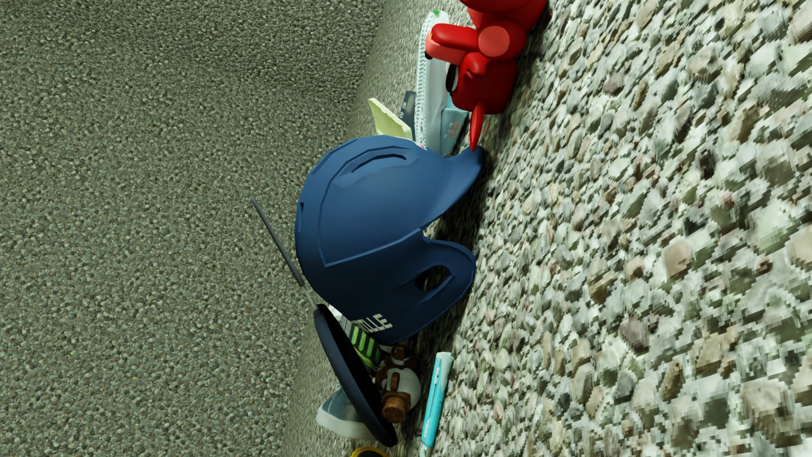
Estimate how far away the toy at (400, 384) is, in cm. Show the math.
Edges: (391, 346), (405, 418)
Actual span parallel to the image plane ≈ 9.2 cm
Span in the image = √((405 - 391)² + (418 - 346)²) = 73 px
Focal length ≈ 580 px
Depth = focal length × actual span / span in the image = 580 × 9.2 / 73 = 73.1 cm
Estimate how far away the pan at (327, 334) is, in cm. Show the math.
Edges: (256, 200), (385, 445)
Actual span parallel to the image plane ≈ 34.2 cm
Span in the image = √((385 - 256)² + (445 - 200)²) = 277 px
Depth = focal length × actual span / span in the image = 580 × 34.2 / 277 = 71.6 cm
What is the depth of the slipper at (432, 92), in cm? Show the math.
Edges: (446, 12), (439, 153)
Actual span parallel to the image plane ≈ 20.3 cm
Span in the image = √((446 - 439)² + (153 - 12)²) = 141 px
Depth = focal length × actual span / span in the image = 580 × 20.3 / 141 = 83.5 cm
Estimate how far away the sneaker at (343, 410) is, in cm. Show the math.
Edges: (339, 387), (374, 439)
Actual span parallel to the image plane ≈ 10.1 cm
Span in the image = √((374 - 339)² + (439 - 387)²) = 63 px
Depth = focal length × actual span / span in the image = 580 × 10.1 / 63 = 93.0 cm
